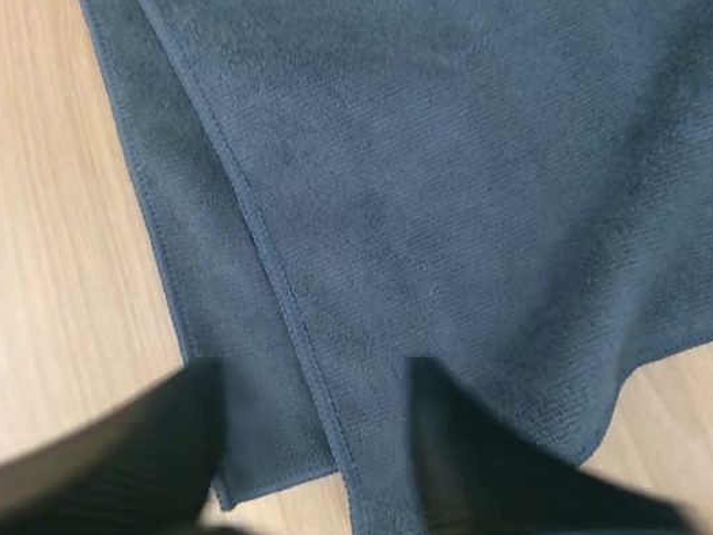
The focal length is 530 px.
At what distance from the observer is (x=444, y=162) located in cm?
20.6

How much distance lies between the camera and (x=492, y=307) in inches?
8.04

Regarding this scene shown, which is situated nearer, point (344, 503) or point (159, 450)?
point (159, 450)

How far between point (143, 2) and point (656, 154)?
216 mm

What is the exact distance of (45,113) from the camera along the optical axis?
21.2 cm

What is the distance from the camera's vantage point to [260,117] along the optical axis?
0.208m

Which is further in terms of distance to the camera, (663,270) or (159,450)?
(663,270)

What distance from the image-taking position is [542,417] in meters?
0.204

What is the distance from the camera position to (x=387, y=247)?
20.6cm

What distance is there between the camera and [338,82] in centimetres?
20.8

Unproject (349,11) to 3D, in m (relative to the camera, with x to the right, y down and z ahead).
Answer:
(-0.003, -0.103, 0.208)

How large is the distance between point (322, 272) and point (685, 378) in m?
0.152

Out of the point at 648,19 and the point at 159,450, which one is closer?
the point at 159,450

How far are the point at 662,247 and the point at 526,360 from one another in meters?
0.071

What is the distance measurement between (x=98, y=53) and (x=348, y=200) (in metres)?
0.117

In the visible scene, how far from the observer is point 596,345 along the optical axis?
0.206 meters

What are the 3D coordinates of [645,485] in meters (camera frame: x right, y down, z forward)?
(0.115, 0.087, 0.208)

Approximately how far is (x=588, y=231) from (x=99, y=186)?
195 mm

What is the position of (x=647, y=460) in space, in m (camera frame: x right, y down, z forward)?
(0.116, 0.077, 0.208)

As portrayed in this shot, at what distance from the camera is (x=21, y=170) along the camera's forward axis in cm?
21.1

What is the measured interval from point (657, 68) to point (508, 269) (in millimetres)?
103
